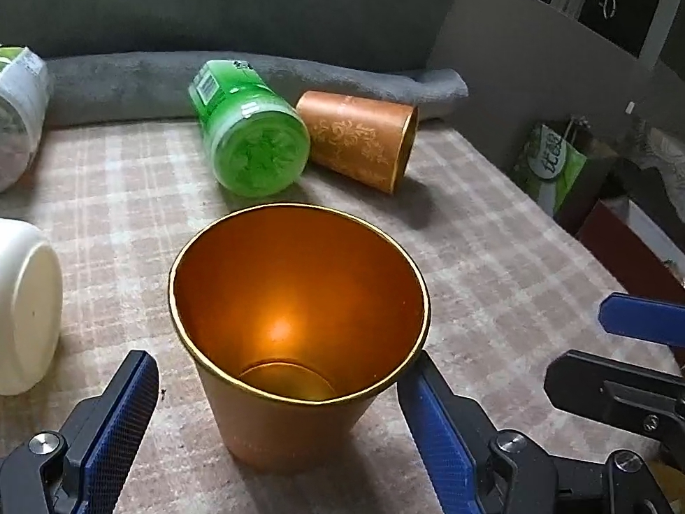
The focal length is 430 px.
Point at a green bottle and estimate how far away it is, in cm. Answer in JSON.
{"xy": [257, 140], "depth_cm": 25.4}
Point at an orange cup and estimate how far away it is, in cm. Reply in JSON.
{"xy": [362, 138], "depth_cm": 28.0}
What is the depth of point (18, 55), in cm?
24.1
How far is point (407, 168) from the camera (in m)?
0.355
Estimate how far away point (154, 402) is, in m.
0.113
